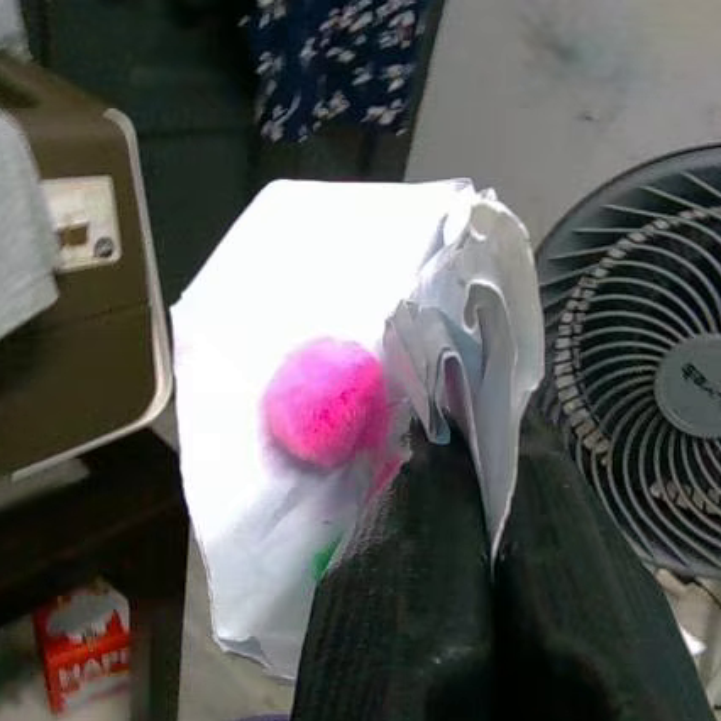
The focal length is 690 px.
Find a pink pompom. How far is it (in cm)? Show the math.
Pixel: (325, 398)
Endpoints: (317, 341), (331, 466)
Apparent span = √((331 - 317)² + (466 - 341)²) = 126 px
Real span ≈ 2.1 cm
Distance = focal length × real span / apparent span = 690 × 2.1 / 126 = 11.5 cm
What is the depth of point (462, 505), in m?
0.069
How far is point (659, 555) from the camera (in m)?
0.433
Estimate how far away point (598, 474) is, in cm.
44.8
